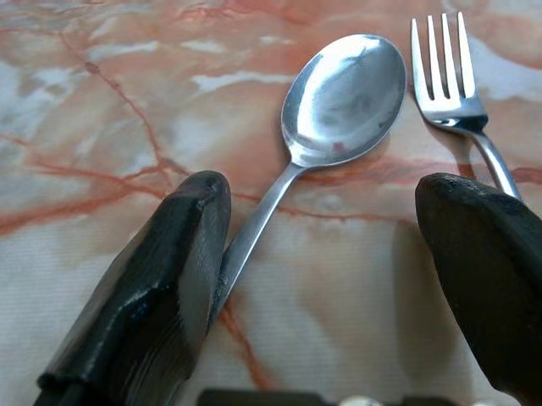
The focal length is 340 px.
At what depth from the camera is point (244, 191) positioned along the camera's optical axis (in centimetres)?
11.3

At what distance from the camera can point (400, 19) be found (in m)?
0.156

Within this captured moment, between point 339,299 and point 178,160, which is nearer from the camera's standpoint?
point 339,299

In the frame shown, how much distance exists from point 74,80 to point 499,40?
185mm

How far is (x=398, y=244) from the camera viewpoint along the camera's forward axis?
98mm

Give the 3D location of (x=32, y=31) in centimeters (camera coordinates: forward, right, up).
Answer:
(17.9, -12.7, 8.8)

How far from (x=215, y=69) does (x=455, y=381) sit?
0.455 feet

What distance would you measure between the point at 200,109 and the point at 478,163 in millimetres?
102

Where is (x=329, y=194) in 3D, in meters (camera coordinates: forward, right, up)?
(0.110, 0.018, 0.001)

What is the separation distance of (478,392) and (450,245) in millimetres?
33

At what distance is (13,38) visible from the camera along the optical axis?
17.5cm

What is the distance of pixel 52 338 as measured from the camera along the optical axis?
0.088 meters

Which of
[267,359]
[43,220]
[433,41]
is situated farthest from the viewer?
[433,41]

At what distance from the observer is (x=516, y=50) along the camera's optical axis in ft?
0.451

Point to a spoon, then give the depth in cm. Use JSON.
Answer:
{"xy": [340, 101], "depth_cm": 12.3}

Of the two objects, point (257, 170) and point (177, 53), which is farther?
point (177, 53)

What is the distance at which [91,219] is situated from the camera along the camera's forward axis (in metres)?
0.109

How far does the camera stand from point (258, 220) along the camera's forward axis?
0.105m
